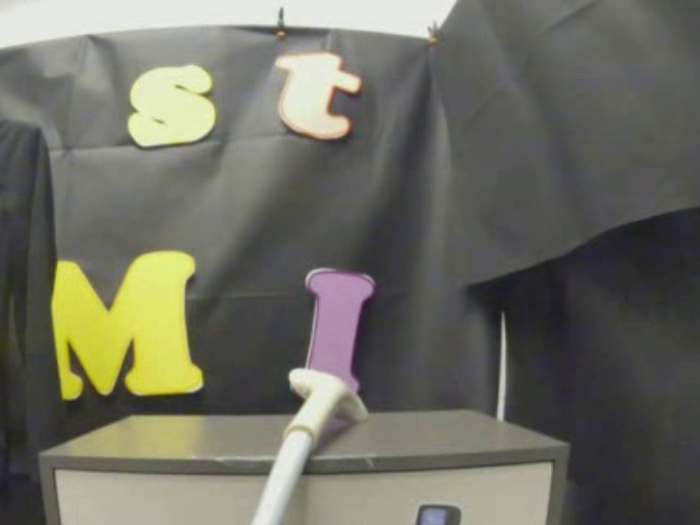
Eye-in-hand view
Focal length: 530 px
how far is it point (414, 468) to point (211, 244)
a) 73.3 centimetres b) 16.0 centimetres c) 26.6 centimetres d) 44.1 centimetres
a) 73.3 centimetres
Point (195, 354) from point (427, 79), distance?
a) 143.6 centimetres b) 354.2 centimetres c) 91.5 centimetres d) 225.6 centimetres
c) 91.5 centimetres
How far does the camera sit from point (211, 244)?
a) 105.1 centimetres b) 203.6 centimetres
a) 105.1 centimetres
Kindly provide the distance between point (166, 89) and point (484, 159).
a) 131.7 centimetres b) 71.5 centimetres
b) 71.5 centimetres
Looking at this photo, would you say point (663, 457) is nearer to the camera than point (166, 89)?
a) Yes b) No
a) Yes
